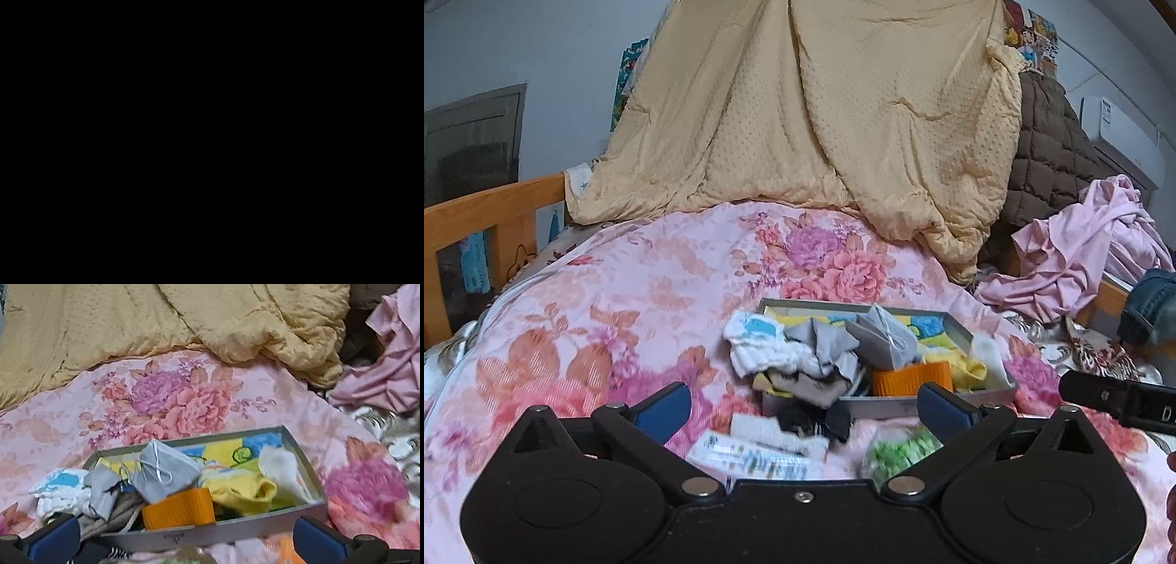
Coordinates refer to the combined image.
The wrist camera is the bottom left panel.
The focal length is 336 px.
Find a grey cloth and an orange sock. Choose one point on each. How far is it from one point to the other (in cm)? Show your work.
Grey cloth: at (165, 476), depth ≈ 40.8 cm
Orange sock: at (178, 507), depth ≈ 37.2 cm
Offset across the image ≈ 3.6 cm
Depth offset = 40.8 - 37.2 = 3.6 cm
Distance = sqrt(offset across the image^2 + depth offset^2) = sqrt(3.6^2 + 3.6^2) = 5.1 cm
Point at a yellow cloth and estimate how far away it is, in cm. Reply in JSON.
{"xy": [242, 492], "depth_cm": 38.7}
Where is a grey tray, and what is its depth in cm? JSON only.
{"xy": [314, 480], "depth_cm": 40.9}
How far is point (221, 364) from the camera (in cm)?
76.4
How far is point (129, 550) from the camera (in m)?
0.379
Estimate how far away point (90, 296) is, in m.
0.884
